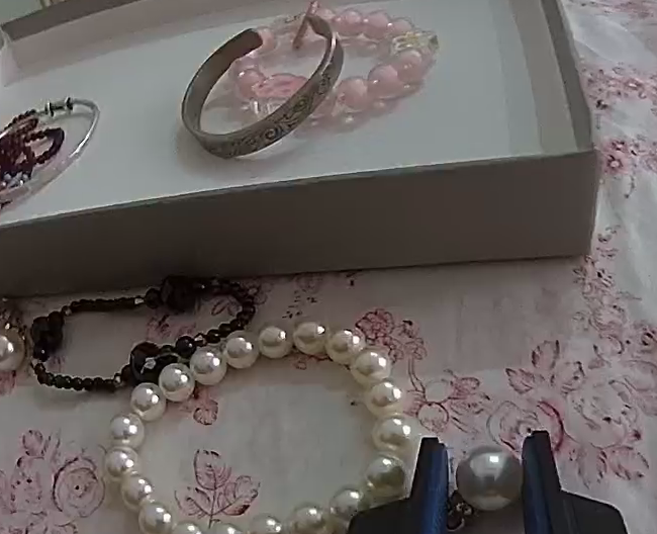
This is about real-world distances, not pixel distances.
[INFO] spatial distance the spot at column 8, row 520 to the spot at column 39, row 456: 0.02 metres
[INFO] spatial distance the spot at column 21, row 101 to the spot at column 550, row 498: 0.35 metres
[INFO] spatial distance the spot at column 491, row 511 to the spot at column 588, row 531: 0.04 metres
[INFO] the spot at column 491, row 511-to-spot at column 8, row 520 depth gap: 0.03 metres
